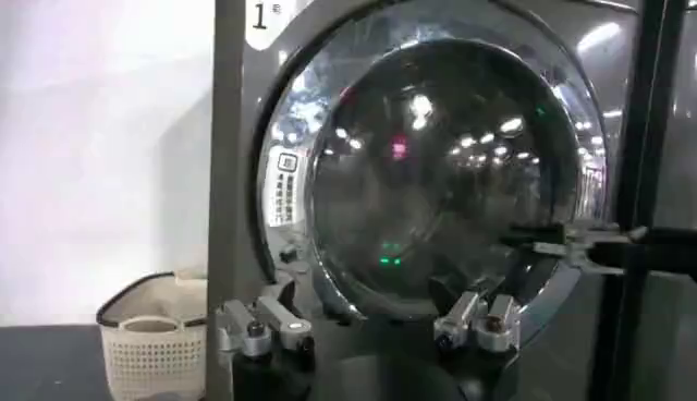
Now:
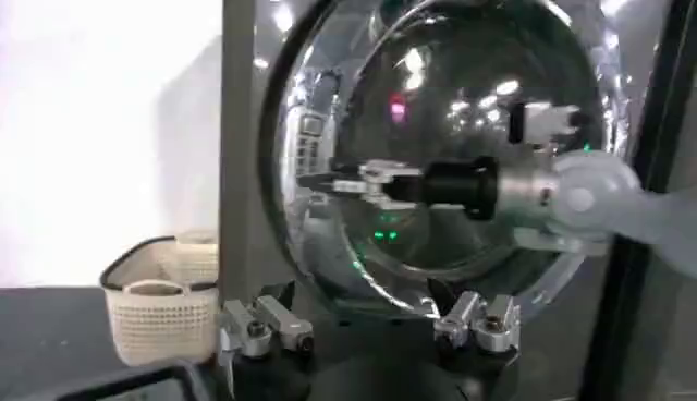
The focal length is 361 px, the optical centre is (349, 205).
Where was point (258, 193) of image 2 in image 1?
[246, 227]
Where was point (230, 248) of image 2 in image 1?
[219, 282]
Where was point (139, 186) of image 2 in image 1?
[141, 223]
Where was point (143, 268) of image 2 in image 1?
[140, 304]
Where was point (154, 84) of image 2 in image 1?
[158, 125]
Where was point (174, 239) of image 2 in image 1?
[173, 275]
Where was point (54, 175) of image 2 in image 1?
[60, 214]
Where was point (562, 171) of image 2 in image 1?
moved
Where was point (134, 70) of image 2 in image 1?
[140, 113]
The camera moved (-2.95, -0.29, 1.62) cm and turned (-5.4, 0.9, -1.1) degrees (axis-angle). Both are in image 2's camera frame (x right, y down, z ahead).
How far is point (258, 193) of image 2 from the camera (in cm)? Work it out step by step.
Same point in image 1: (246, 227)
Lens distortion: small
Without the rotation = (246, 227) rotated by (5.4, -0.9, 1.1) degrees = (240, 191)
Parallax in x = 240 − 258 = -18 px
Pixels from centre = 240 − 349 = -109 px
Depth = (focal length × move right − pixels from centre × move ahead) / parallax = (361 × (-2.95) − (-109) × 1.62) / (-18) = (-1064.95 − (-176.58)) / (-18) = -888.37 / (-18) = 49.4 cm
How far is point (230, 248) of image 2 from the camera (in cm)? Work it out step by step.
Same point in image 1: (219, 282)
Lens distortion: small
Without the rotation = (219, 282) rotated by (5.4, -0.9, 1.1) degrees = (213, 245)
Parallax in x = 213 − 230 = -17 px
Pixels from centre = 213 − 349 = -136 px
Depth = (focal length × move right − pixels from centre × move ahead) / parallax = (361 × (-2.95) − (-136) × 1.62) / (-17) = (-1064.95 − (-220.32)) / (-17) = -844.63 / (-17) = 49.7 cm
